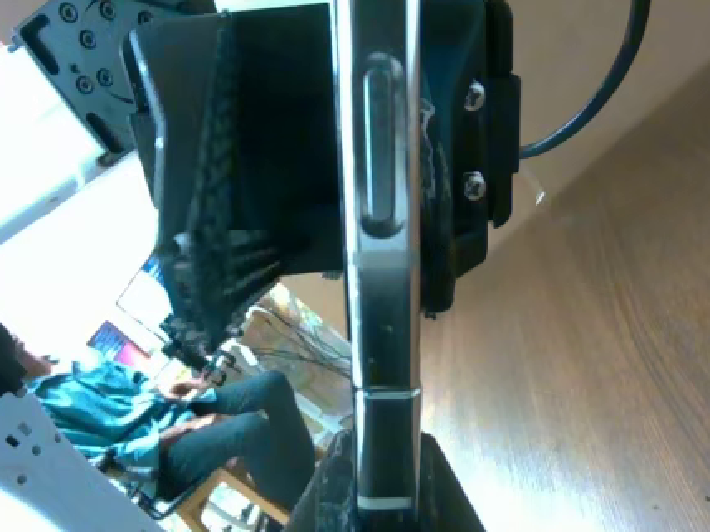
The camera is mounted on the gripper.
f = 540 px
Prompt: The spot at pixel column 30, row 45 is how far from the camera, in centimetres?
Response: 20.5cm from the camera.

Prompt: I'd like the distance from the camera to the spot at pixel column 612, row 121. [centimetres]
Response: It's 69.0cm away.

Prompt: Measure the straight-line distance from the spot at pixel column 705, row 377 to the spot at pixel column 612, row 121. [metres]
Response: Best guess: 0.441m.

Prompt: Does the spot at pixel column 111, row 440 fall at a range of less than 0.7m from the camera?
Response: No

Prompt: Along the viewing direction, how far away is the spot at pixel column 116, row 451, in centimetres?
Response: Approximately 150.9cm.

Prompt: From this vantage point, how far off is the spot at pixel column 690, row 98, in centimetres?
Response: Maybe 62.0cm.

